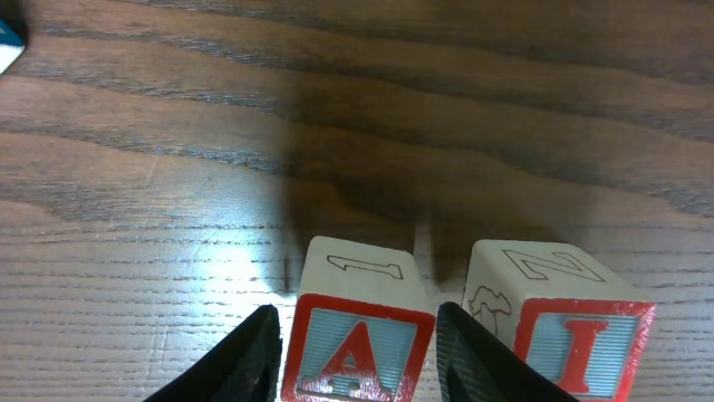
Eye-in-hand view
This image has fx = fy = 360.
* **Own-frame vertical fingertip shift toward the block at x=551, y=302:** up
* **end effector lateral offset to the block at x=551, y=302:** 4.2 centimeters right
